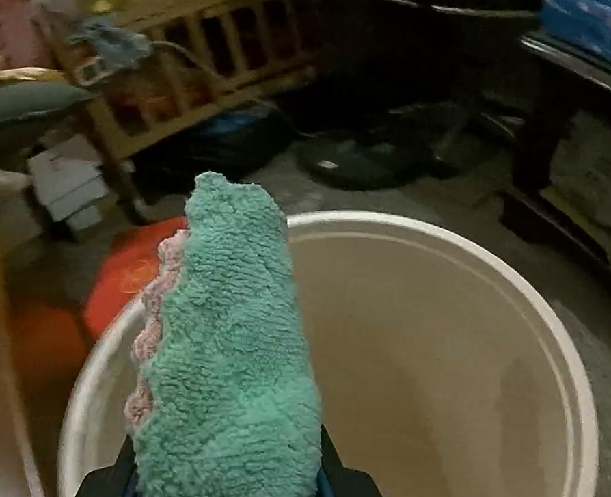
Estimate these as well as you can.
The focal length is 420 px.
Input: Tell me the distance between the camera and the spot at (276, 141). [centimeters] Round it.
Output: About 117 centimeters.
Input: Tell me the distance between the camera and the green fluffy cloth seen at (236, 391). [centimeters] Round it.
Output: About 9 centimeters.
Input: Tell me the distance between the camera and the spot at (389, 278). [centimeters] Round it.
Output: About 28 centimeters.
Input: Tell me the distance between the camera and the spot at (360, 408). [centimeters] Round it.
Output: About 36 centimeters.
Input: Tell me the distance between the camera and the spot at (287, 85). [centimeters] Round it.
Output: About 112 centimeters.
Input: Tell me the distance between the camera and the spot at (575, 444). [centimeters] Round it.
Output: About 15 centimeters.
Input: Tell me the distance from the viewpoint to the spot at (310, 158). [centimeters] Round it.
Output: About 113 centimeters.
